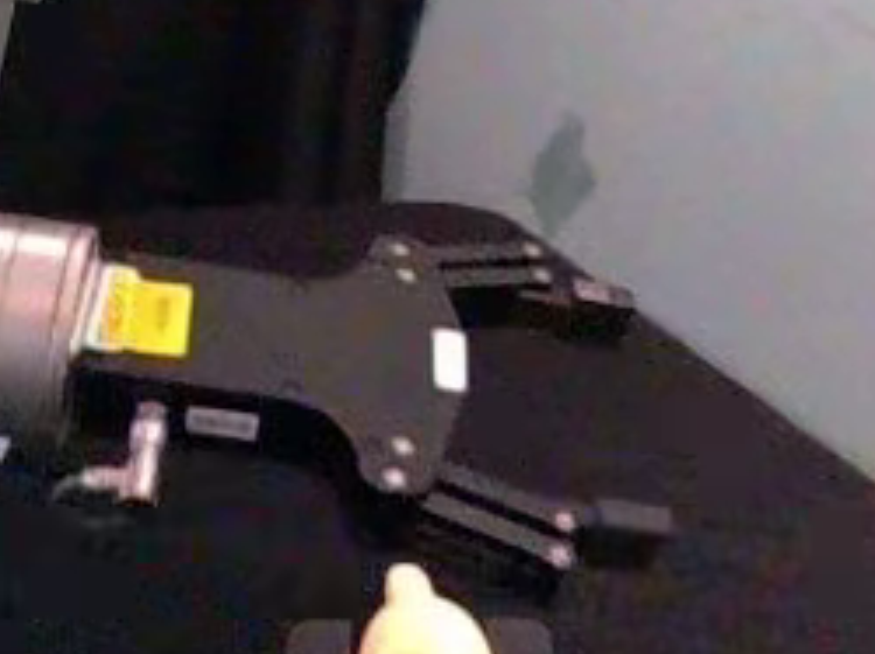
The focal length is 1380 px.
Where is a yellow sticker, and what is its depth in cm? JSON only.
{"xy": [145, 313], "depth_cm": 34.6}
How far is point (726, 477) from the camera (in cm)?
57.9
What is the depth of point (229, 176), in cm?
99.8
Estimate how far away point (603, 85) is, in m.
0.77
